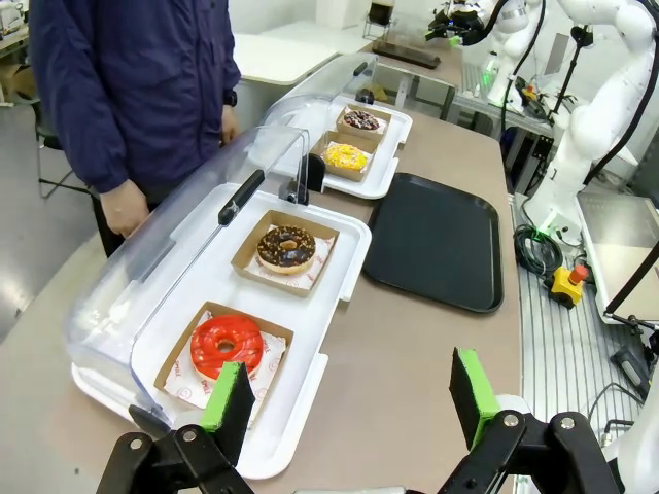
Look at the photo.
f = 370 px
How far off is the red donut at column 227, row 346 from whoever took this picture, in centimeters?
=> 46.6 centimeters.
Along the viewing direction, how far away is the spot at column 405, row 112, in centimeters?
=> 112.5 centimeters.
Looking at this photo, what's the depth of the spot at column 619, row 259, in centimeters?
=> 84.1 centimeters.
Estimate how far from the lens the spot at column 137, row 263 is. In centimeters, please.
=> 33.4 centimeters.
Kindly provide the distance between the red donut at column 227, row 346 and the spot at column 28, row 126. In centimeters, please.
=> 352.6 centimeters.
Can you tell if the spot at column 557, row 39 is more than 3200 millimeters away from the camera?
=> No.
